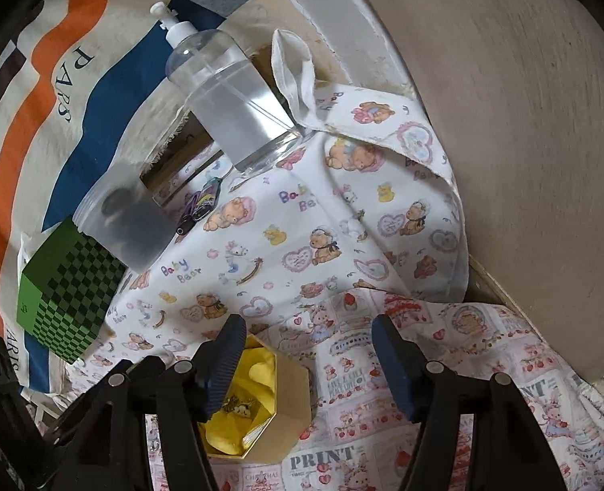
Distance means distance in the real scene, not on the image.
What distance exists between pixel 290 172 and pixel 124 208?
0.170 metres

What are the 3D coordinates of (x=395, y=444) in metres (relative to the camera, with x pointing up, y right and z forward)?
(-0.137, 0.064, 0.119)

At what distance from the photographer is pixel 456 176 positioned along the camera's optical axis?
166 millimetres

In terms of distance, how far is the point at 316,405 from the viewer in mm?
180

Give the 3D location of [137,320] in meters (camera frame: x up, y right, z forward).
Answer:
(-0.088, -0.198, 0.237)

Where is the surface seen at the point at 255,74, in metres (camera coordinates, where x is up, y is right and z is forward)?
(0.146, -0.041, 0.171)

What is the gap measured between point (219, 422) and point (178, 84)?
1.021 feet

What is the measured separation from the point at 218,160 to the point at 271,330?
20.9 cm

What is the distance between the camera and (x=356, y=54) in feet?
0.606

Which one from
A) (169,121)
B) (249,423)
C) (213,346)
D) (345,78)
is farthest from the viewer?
(345,78)

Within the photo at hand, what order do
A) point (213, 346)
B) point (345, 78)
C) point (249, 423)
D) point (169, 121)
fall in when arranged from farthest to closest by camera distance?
1. point (345, 78)
2. point (169, 121)
3. point (249, 423)
4. point (213, 346)

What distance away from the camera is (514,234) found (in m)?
0.124

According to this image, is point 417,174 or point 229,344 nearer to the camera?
point 229,344

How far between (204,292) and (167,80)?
0.750ft

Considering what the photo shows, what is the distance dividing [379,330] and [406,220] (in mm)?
151

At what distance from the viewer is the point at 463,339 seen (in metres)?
0.145

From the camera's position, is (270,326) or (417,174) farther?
(270,326)

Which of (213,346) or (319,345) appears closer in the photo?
(213,346)

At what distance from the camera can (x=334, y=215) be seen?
0.186 m

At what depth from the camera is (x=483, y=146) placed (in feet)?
0.374

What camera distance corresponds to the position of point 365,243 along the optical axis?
0.194 meters

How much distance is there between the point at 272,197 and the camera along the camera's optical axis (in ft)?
0.615

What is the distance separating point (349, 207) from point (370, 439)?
7.04 inches
